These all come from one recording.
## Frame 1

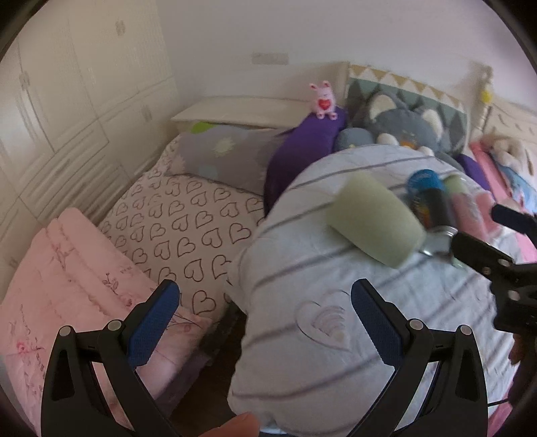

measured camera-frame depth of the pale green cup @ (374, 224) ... 19 cm
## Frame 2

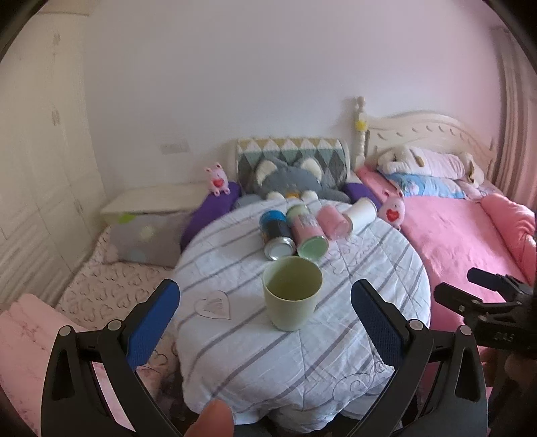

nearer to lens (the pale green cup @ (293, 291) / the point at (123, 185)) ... the pale green cup @ (293, 291)
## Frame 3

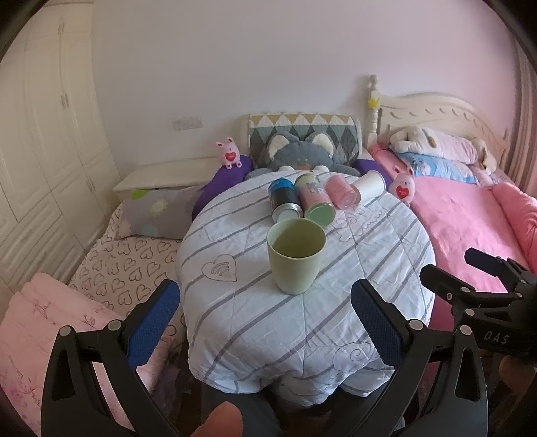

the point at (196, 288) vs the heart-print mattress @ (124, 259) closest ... the point at (196, 288)
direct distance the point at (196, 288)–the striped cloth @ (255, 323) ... 12 cm
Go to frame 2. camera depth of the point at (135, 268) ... 100 cm
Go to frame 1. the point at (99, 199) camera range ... 120 cm
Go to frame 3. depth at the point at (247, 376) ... 30 cm
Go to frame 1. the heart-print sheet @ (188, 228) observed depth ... 84 cm
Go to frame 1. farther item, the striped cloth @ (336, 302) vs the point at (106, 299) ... the point at (106, 299)
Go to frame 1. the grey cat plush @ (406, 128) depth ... 65 cm
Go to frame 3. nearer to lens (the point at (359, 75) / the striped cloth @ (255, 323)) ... the striped cloth @ (255, 323)
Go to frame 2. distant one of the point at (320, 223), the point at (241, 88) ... the point at (241, 88)
